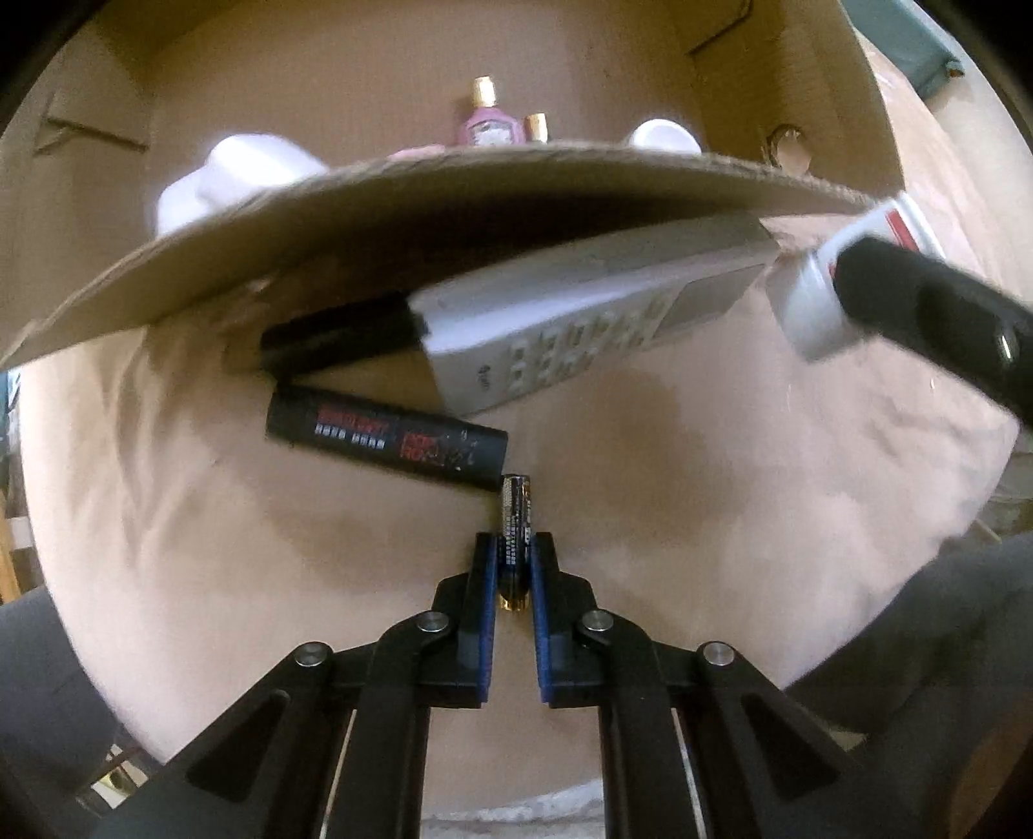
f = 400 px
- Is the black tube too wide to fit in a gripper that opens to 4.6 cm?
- No
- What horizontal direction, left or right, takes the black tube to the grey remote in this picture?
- Right
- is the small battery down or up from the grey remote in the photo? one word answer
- Down
